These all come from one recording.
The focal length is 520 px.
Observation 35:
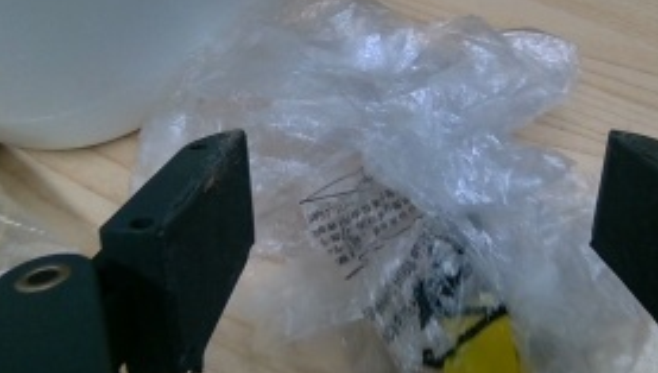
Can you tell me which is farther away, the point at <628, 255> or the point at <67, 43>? the point at <67, 43>
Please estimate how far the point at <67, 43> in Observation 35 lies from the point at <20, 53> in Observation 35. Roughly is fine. 1 cm
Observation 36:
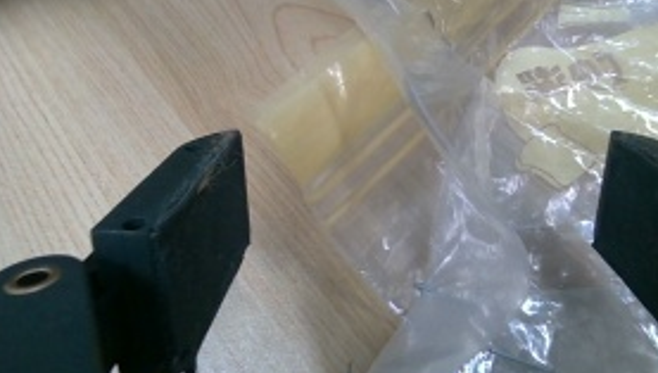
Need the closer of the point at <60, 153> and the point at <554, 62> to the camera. the point at <554, 62>
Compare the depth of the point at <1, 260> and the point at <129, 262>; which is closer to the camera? the point at <129, 262>
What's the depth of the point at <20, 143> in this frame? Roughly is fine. 17 cm
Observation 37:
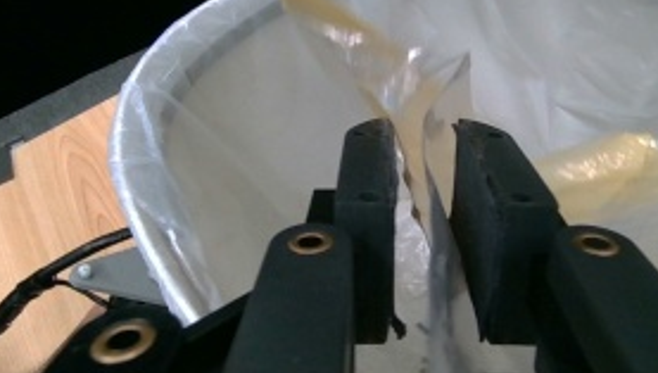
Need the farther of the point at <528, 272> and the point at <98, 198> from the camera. the point at <98, 198>
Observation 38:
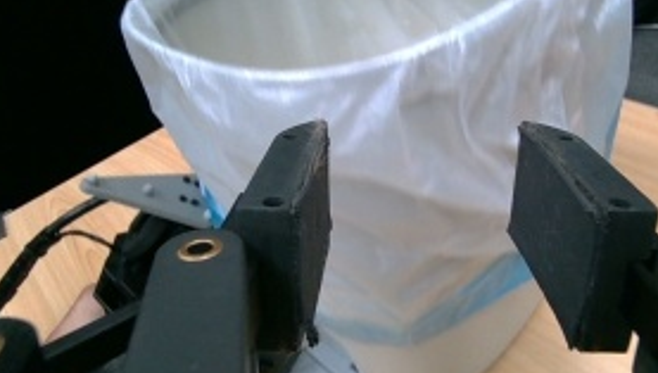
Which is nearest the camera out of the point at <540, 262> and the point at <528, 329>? the point at <540, 262>
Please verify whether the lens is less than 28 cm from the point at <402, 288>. yes
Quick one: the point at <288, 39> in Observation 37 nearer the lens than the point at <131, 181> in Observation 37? no
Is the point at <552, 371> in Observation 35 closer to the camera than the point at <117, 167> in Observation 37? yes
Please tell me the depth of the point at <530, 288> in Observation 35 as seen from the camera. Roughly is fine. 12 cm
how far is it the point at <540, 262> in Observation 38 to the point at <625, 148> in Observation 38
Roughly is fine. 42 cm
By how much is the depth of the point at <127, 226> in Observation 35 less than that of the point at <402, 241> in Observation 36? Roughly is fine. 5 cm
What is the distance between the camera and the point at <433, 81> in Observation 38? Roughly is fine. 16 cm
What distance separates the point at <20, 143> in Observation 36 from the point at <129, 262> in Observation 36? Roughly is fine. 12 cm
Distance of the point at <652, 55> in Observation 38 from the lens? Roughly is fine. 160 cm
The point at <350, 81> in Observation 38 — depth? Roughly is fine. 15 cm
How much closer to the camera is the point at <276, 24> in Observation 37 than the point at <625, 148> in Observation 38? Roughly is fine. 23 cm
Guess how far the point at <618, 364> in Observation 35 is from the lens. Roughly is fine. 12 cm
